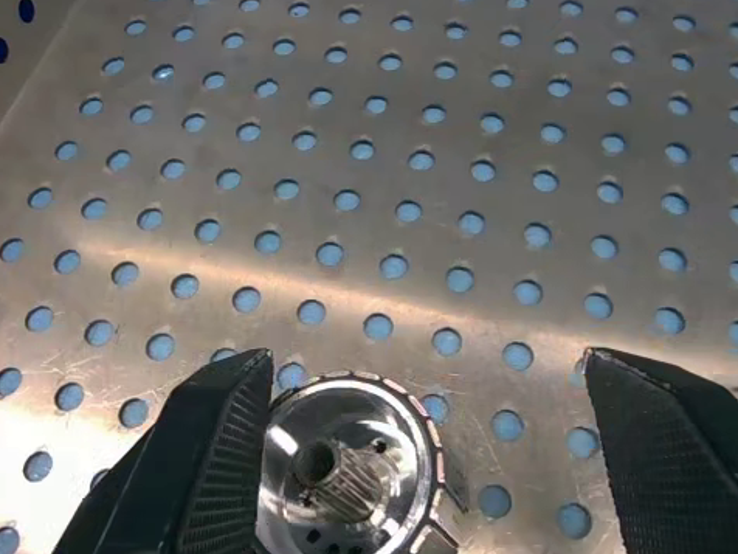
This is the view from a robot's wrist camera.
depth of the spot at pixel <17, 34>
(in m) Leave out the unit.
0.190
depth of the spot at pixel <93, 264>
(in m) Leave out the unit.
0.163
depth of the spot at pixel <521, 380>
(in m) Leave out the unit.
0.144
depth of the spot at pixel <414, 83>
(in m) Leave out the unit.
0.188
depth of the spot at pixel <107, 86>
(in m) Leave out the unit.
0.194
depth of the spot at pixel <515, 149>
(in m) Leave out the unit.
0.175
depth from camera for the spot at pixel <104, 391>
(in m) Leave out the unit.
0.146
